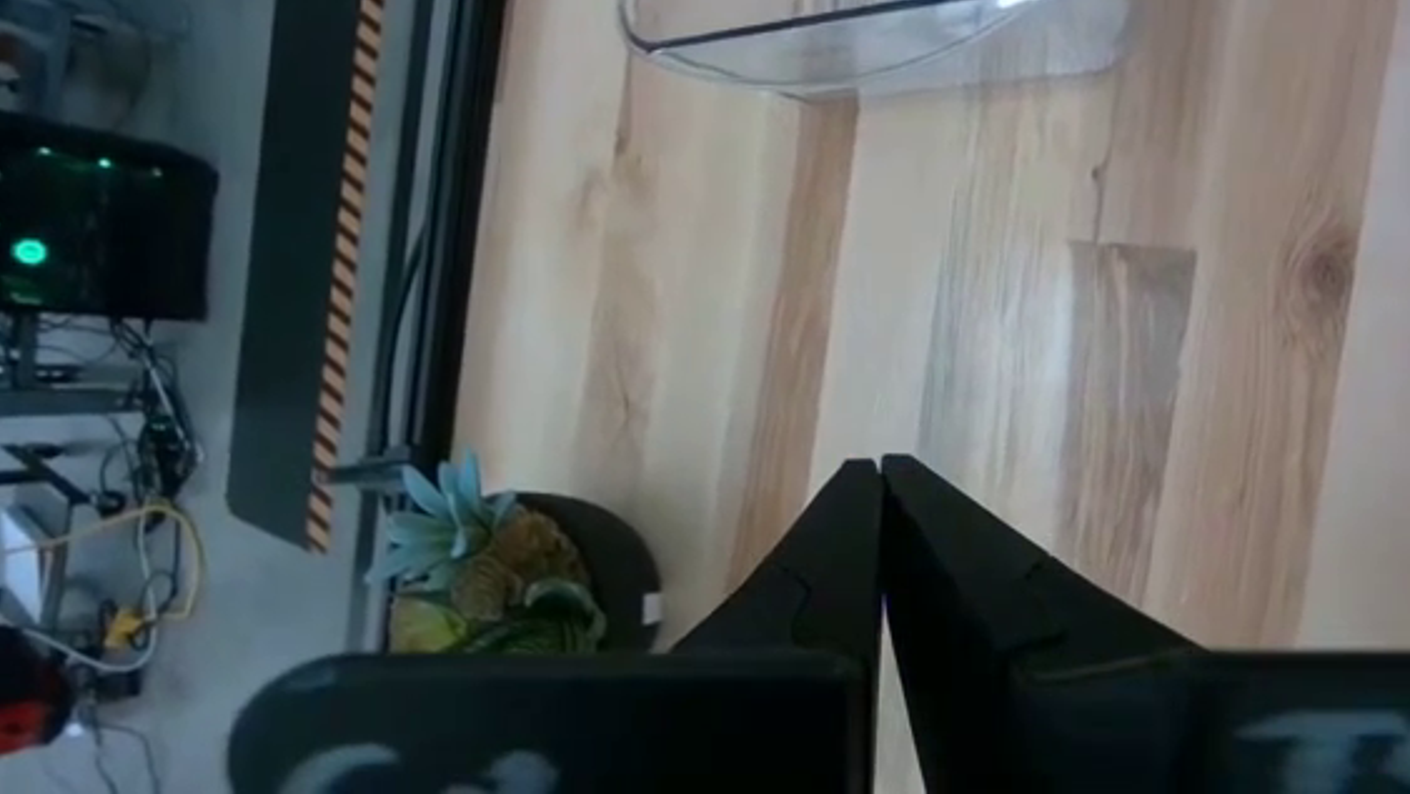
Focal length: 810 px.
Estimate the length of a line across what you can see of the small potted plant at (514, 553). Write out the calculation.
Actual size ≈ 10.8 cm
Edge pixels: (381, 553), (649, 553)
Size in the image = 649 - 381 = 268 px
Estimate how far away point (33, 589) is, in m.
2.637
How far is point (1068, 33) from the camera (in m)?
0.287
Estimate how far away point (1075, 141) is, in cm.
28.5
